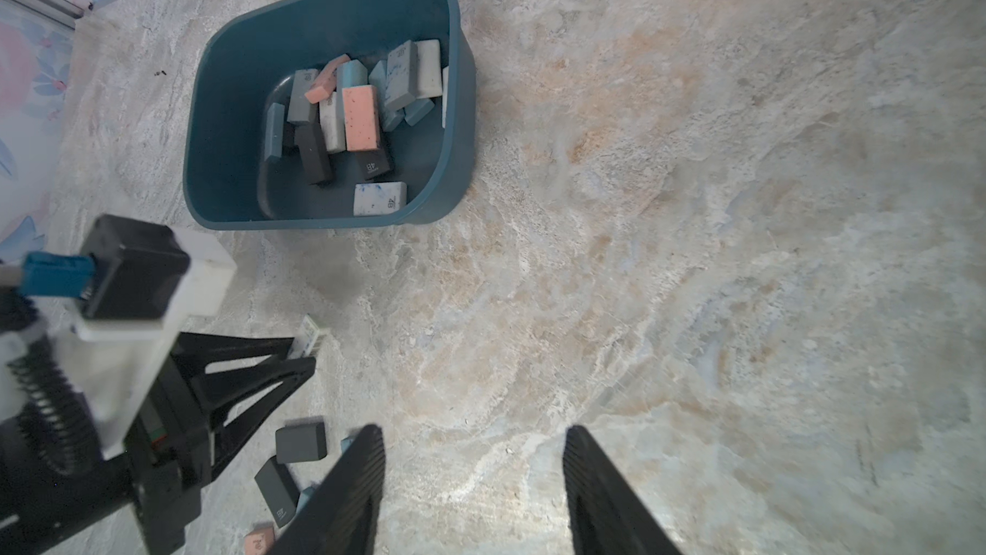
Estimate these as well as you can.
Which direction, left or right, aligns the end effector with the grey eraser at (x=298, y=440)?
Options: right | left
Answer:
left
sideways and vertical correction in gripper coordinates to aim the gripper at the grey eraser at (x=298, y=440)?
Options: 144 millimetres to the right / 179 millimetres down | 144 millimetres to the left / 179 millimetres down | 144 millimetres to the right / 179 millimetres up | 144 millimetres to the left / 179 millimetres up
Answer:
144 millimetres to the left / 179 millimetres down
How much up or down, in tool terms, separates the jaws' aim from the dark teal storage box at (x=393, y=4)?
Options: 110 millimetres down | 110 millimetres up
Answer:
110 millimetres up
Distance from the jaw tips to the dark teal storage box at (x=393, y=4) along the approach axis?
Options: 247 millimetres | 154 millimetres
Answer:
247 millimetres
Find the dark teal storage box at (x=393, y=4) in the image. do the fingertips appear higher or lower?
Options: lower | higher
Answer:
lower
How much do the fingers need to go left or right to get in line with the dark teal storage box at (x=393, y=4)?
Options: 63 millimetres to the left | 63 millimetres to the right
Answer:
63 millimetres to the left
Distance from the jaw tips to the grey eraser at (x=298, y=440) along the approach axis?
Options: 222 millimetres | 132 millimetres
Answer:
132 millimetres
